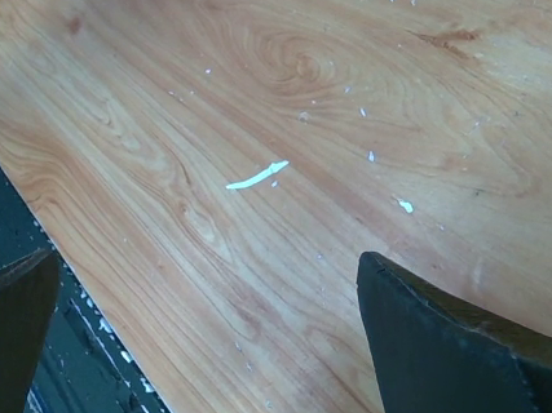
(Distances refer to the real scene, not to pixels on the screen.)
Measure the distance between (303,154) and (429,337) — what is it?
0.14 meters

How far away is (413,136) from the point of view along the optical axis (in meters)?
0.21

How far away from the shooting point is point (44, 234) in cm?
30.4

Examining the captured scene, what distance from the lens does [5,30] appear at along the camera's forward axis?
15.59 inches

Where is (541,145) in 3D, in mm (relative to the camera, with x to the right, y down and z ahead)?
(92, -21, 184)

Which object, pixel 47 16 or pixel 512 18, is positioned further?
pixel 47 16

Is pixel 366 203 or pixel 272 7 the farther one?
pixel 272 7

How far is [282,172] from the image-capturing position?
232 millimetres

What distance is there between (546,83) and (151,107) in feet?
0.64

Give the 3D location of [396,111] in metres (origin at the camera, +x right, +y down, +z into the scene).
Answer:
(0.049, -0.039, 0.213)

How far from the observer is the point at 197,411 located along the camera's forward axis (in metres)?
0.22

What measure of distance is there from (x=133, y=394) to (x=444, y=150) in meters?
0.18

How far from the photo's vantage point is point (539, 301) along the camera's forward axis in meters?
0.17

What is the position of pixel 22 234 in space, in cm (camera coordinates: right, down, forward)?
(-16.6, 1.8, 31.5)

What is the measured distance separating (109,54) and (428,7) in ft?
0.66

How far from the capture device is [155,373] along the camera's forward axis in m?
0.24

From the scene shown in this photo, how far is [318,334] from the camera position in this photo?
205 mm

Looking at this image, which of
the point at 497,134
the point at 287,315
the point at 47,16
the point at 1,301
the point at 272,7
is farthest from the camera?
the point at 47,16

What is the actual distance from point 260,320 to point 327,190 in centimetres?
6.3

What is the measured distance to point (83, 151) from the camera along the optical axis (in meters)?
0.30

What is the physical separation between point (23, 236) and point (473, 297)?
0.27 metres

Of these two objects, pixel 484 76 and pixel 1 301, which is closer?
pixel 1 301

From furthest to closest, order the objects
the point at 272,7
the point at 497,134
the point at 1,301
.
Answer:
the point at 272,7 → the point at 497,134 → the point at 1,301
